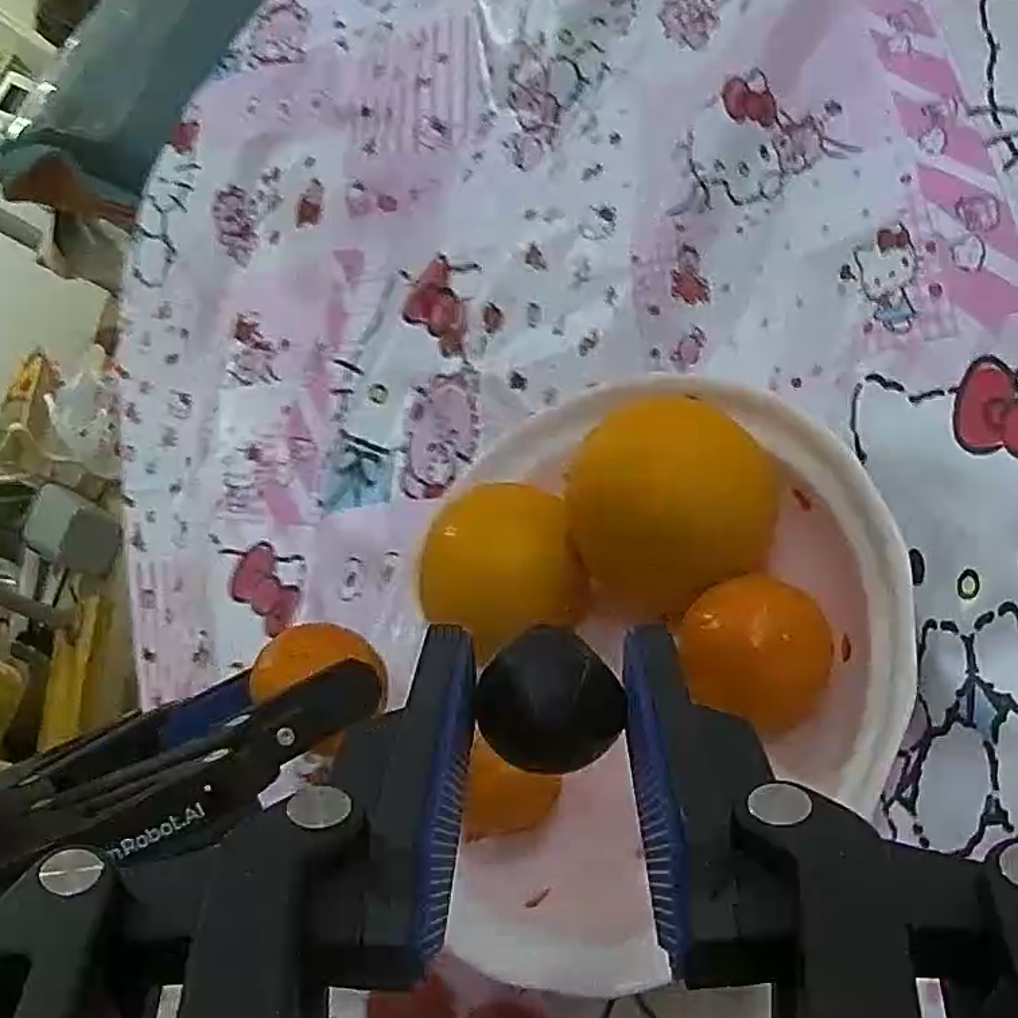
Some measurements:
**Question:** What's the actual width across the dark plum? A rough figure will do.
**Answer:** Approx. 21 mm.

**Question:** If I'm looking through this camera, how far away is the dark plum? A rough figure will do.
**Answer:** Approx. 112 mm.

